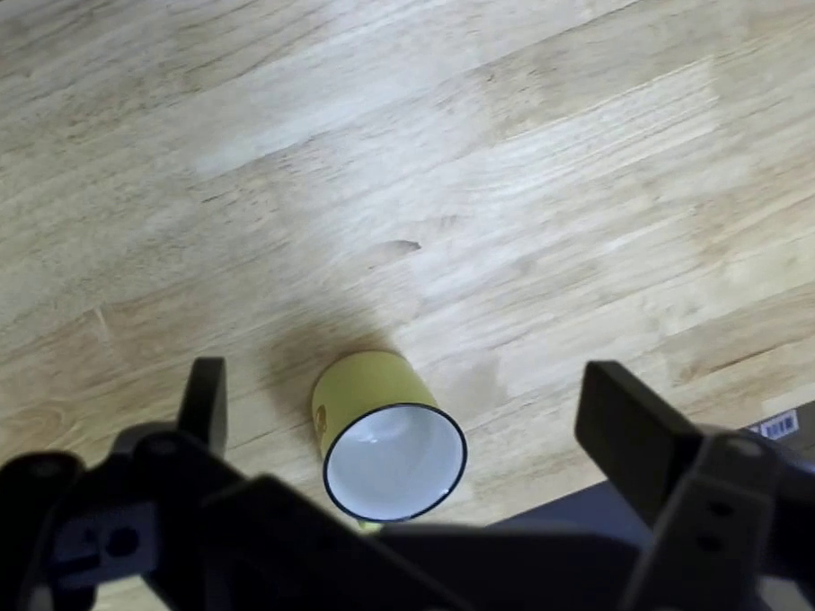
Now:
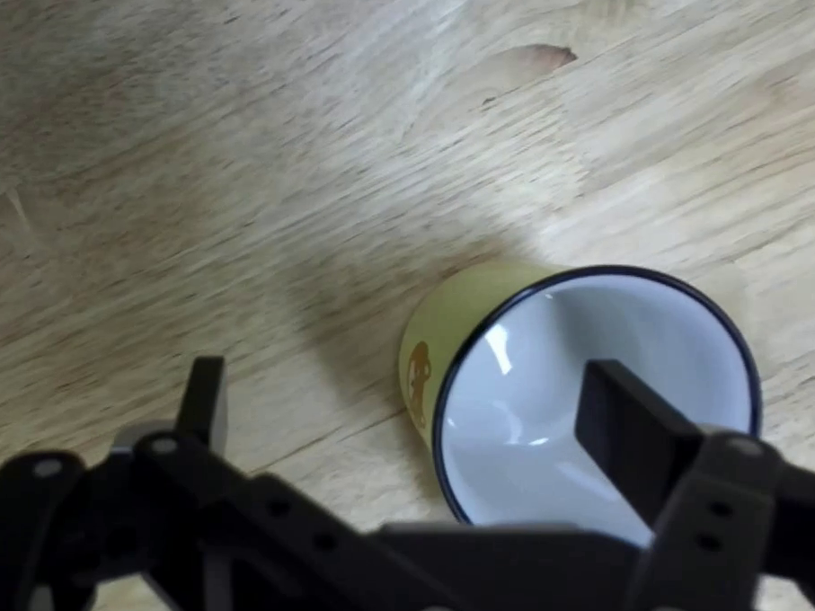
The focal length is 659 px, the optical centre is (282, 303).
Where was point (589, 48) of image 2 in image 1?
[428, 243]
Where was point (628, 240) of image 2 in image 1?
[439, 338]
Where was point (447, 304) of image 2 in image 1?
[337, 390]
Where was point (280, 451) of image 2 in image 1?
[244, 439]
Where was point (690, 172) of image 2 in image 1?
[475, 306]
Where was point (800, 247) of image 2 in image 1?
[528, 343]
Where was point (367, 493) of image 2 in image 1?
[289, 459]
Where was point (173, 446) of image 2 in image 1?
on the gripper
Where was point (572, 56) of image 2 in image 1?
[419, 246]
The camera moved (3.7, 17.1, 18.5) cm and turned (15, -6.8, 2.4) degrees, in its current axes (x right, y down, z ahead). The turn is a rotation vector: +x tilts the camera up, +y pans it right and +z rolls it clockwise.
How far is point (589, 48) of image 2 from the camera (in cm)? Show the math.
Same point in image 1: (428, 243)
Lens distortion: small
Without the rotation = (428, 243) rotated by (-15, 6.8, -2.4) degrees = (516, 410)
Shift in y = 410 - 48 = 362 px
Pixels from centre = 410 - 303 = 107 px
Depth = (focal length × move down - pixels from centre × move ahead) / shift = (659 × 17.1 - 107 × 18.5) / 362 = (11268.9 - 1979.5) / 362 = 9289.4 / 362 = 25.7 cm
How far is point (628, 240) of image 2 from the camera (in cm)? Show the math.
Same point in image 1: (439, 338)
Lens distortion: small
Without the rotation = (439, 338) rotated by (-15, 6.8, -2.4) degrees = (540, 513)
Shift in y = 513 - 240 = 273 px
Pixels from centre = 513 - 303 = 210 px
Depth = (focal length × move down - pixels from centre × move ahead) / shift = (659 × 17.1 - 210 × 18.5) / 273 = (11268.9 - 3885) / 273 = 7383.9 / 273 = 27.0 cm
